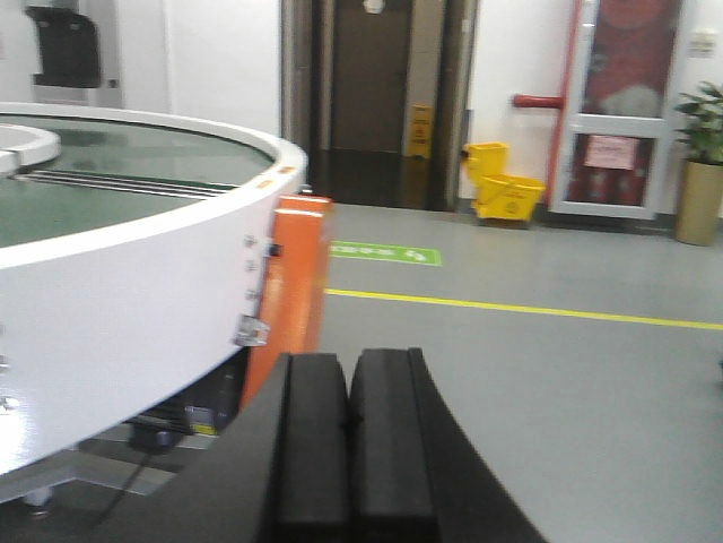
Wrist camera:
Tell me if the spot at pixel (63, 270) is beyond 0.8 m from the camera. True or false?
False
I'd like the distance from the camera to the spot at pixel (103, 119).
Around 1.908 m
Which lies at the greater depth: the spot at pixel (211, 227) or the spot at pixel (580, 332)?
The spot at pixel (580, 332)
How far does the camera sit from the spot at pixel (266, 326)?
Around 0.915 m
